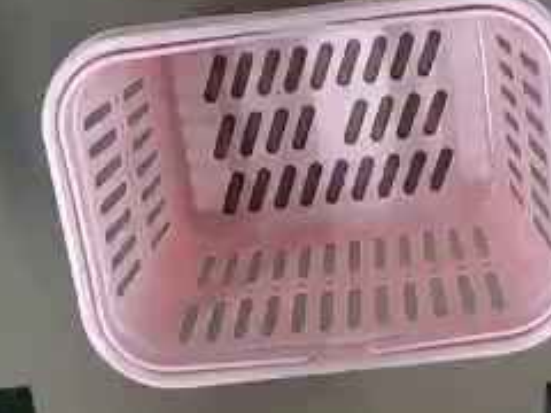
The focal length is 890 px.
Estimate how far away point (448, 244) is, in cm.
58.7
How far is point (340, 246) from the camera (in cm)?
60.7
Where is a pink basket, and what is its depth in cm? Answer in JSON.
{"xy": [315, 189], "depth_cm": 62.5}
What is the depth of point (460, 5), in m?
0.448
